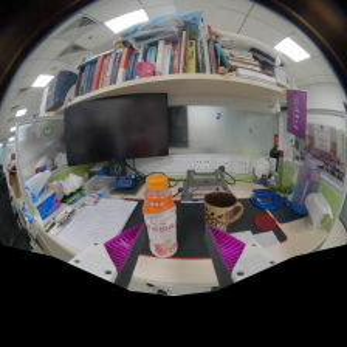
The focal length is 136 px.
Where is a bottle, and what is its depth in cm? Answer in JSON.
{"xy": [160, 216], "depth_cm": 23.8}
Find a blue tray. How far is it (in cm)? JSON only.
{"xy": [273, 200], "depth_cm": 44.6}
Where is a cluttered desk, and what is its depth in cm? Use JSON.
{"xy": [183, 226], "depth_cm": 39.6}
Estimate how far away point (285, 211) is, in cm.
36.1
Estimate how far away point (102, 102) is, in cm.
54.5
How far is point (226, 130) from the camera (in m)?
0.680
